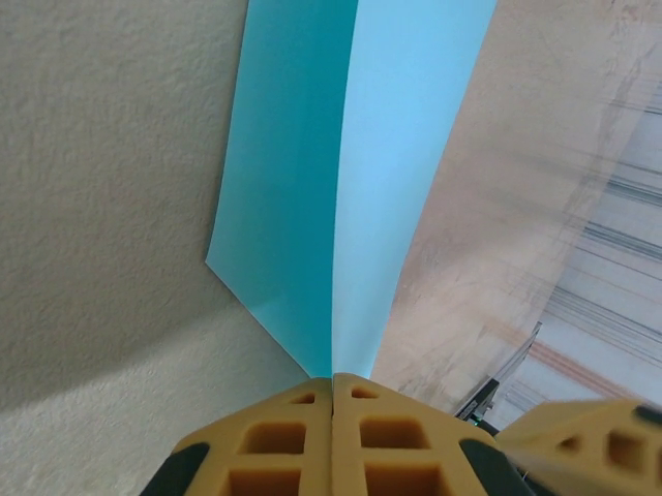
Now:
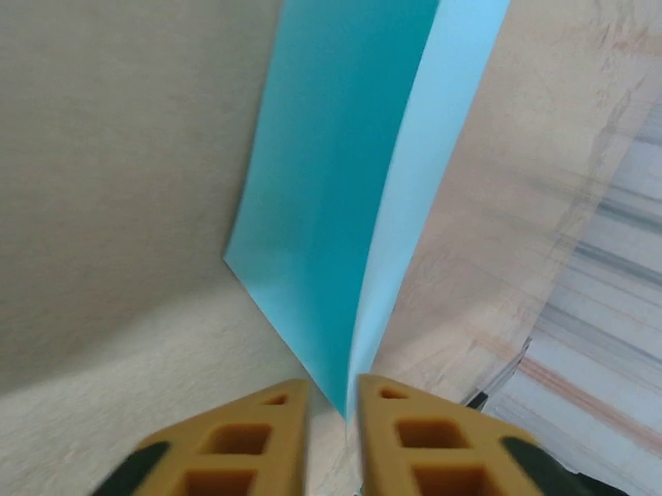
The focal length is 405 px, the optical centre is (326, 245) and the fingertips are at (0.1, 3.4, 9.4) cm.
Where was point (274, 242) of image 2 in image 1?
[252, 232]
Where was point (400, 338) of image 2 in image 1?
[407, 329]
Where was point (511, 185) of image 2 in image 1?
[515, 164]
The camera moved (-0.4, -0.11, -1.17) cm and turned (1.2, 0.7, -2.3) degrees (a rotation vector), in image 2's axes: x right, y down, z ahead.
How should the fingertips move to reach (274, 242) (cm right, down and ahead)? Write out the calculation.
Same point in image 1: (252, 232)
Lens distortion: small
Corrected for the turn = (252, 232) rotated by (-1.2, -0.7, 2.3) degrees = (247, 237)
Disparity in x = 247 − 274 = -27 px
Pixels from centre = 247 − 326 = -79 px
Depth = (focal length × move right − pixels from centre × move ahead) / disparity = (405 × (-0.4) − (-79) × (-1.17)) / (-27) = (-162 − 92.43) / (-27) = -254.43 / (-27) = 9.4 cm
Right of the camera = (x − centre x) × depth / focal length = (274 − 326) × 9.4 / 405 = -1.2 cm
Down from the camera = (y − centre y) × depth / focal length = (242 − 245) × 9.4 / 405 = -0.1 cm
Offset = (right, down, depth) − fingertips = (-1.2, -0.1, 9.4) − (0.1, 3.4, 9.4) = (-1.3, -3.5, 0.0) cm
Between the fingers? no
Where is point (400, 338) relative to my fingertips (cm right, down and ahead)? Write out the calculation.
Same point in image 1: (407, 329)
Lens distortion: small
Corrected for the turn = (407, 329) rotated by (-1.2, -0.7, 2.3) degrees = (399, 341)
Disparity in y = 341 − 338 = 3 px, too small to triangulate
Depth ≈ 22.2 cm
Right of the camera = (x − centre x) × depth / focal length = (400 − 326) × 22.2 / 405 = 4.1 cm
Down from the camera = (y − centre y) × depth / focal length = (338 − 245) × 22.2 / 405 = 5.1 cm
Offset = (right, down, depth) − fingertips = (4.1, 5.1, 22.2) − (0.1, 3.4, 9.4) = (4.0, 1.7, 12.8) cm
Between the fingers? no
